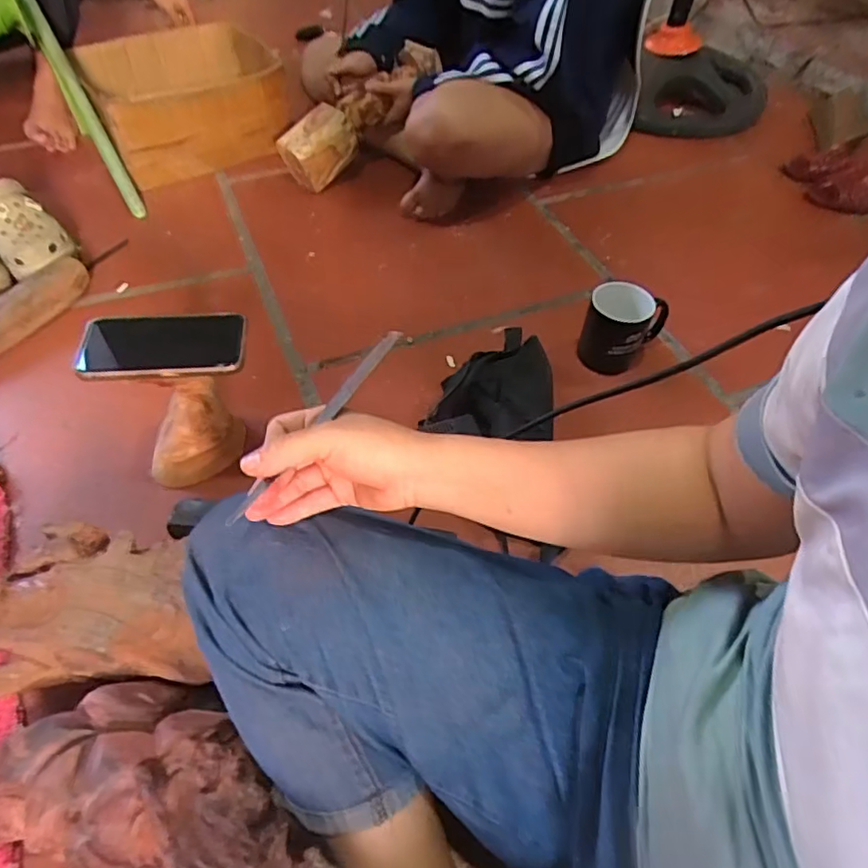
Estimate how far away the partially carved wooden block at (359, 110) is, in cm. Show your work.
Edge pixels: (422, 45), (291, 176)
Real size ~ 32.0 cm
Size in pixels = sqrt((422 - 291)**2 + (176 - 45)**2) = 185 px
Focal length ~ 590 px
Distance from the camera = focal length * real size / size in pixels = 590 * 32.0 / 185 = 102.1 cm
